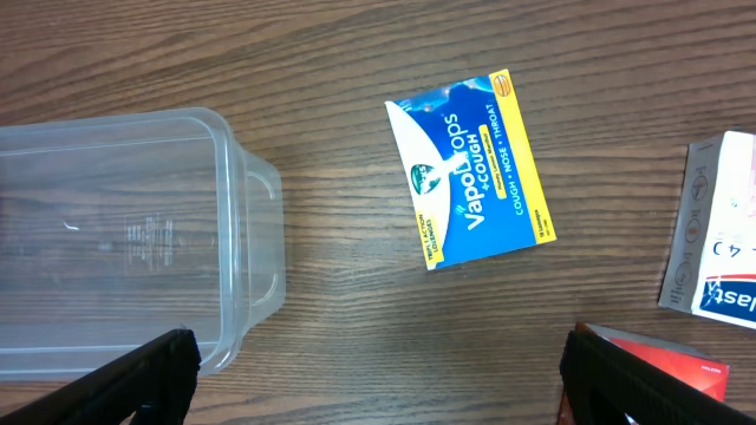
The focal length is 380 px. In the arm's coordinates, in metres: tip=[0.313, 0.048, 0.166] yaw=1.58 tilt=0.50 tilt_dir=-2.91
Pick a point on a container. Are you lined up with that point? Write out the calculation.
Container: pixel (143, 214)
Going straight down, the gripper lands at: (405, 274)
Gap right in the image ≈ -0.207 m
Gap up in the image ≈ 0.043 m
Image right, in the arm's axes = (cos(yaw), sin(yaw)) = (cos(1.58), sin(1.58)) = (-0.009, 1.000)
Image up, in the arm's axes = (-sin(yaw), cos(yaw)) = (-1.000, -0.009)
Move = gap right × image right + gap up × image up = -0.207 × (-0.009, 1.000) + 0.043 × (-1.000, -0.009) = (-0.041, -0.207) m
New position = tip + move = (0.313, 0.048) + (-0.041, -0.207) = (0.272, -0.159) m
Length of the move = √((-0.041)² + (-0.207)²) = 0.211 m
Lined up (within 0.02 m)? 0.211 ≥ 0.02, so no
